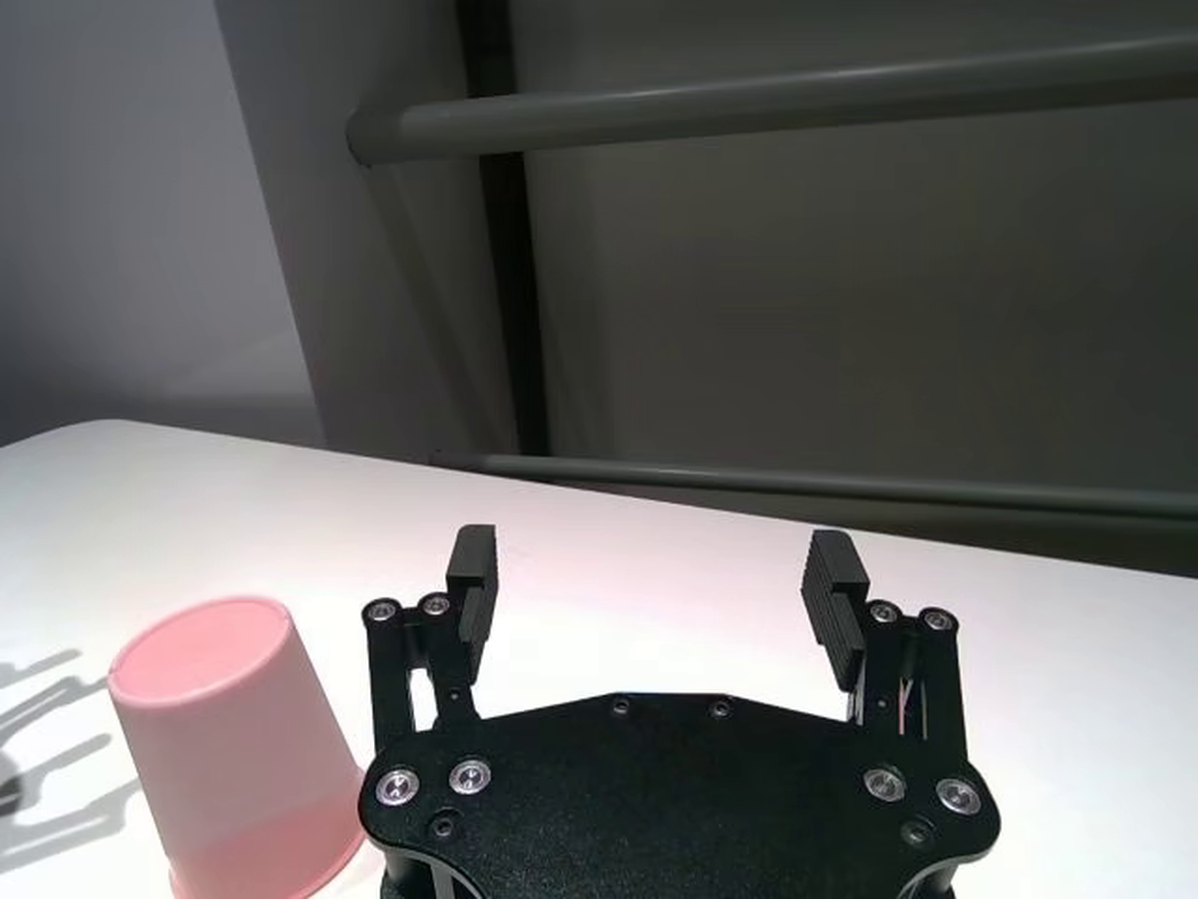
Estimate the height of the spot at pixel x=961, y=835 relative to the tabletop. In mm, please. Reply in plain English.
Measured up from the tabletop, the spot at pixel x=961, y=835 is at 129 millimetres.
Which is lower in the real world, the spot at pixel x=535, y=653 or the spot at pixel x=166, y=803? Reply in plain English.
Of the spot at pixel x=535, y=653 and the spot at pixel x=166, y=803, the spot at pixel x=535, y=653 is lower.
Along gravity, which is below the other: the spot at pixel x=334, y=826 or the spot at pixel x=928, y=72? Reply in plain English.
The one that's lower is the spot at pixel x=334, y=826.
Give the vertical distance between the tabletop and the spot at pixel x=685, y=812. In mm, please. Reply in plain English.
Relative to the tabletop, the height of the spot at pixel x=685, y=812 is 133 millimetres.
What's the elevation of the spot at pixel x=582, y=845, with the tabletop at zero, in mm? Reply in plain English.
Relative to the tabletop, the height of the spot at pixel x=582, y=845 is 134 millimetres.
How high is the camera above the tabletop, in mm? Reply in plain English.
The camera is 219 millimetres above the tabletop.
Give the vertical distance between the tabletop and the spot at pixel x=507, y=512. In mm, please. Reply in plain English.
Measured up from the tabletop, the spot at pixel x=507, y=512 is at 0 millimetres.
